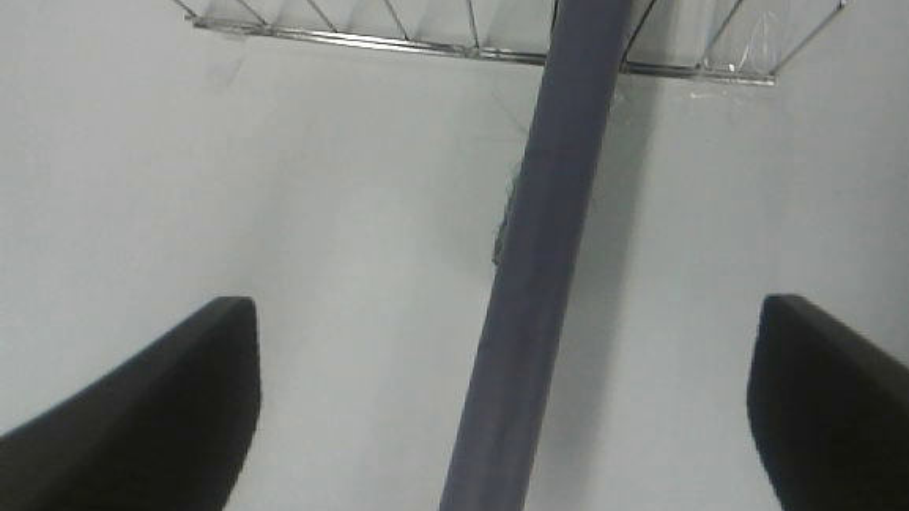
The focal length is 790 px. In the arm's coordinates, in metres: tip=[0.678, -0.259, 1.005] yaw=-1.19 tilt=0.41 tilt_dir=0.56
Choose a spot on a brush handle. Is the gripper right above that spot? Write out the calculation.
Brush handle: pixel (558, 191)
Spot straight below the gripper: (528, 253)
Gap right in the image ≈ 0.010 m
Gap up in the image ≈ 0.022 m
Image right, in the arm's axes = (cos(yaw), sin(yaw)) = (cos(-1.19), sin(-1.19)) = (0.372, -0.928)
Image up, in the arm's axes = (-sin(yaw), cos(yaw)) = (0.928, 0.372)
Move = gap right × image right + gap up × image up = 0.010 × (0.372, -0.928) + 0.022 × (0.928, 0.372) = (0.024, -0.001) m
Goal = tip + move = (0.678, -0.259) + (0.024, -0.001) = (0.702, -0.260) m
Distance to move = √(0.024² + (-0.001)²) = 0.024 m
Lined up (within 0.02 m)? 0.024 ≥ 0.02, so no
